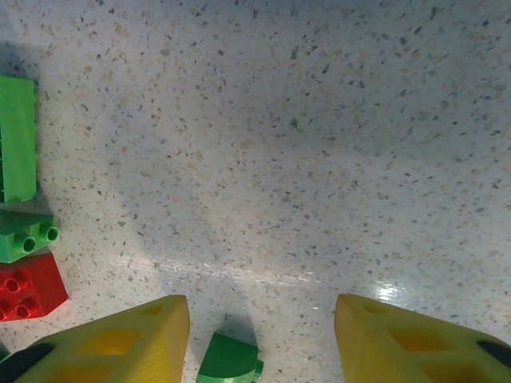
To head to the green lego @ <17, 91>, should the green brick @ <25, 233> move down or up in the image?
[a] up
[b] down
a
If the gripper moves right, does it get farther from the red lego @ <33, 290>?
[a] No
[b] Yes
b
State whether the gripper appears to the left or right of the green lego @ <17, 91> in the photo.
[a] left
[b] right
b
If the green brick @ <25, 233> is moved to line up with the still gripper, must that move be to the right?
[a] Yes
[b] No
a
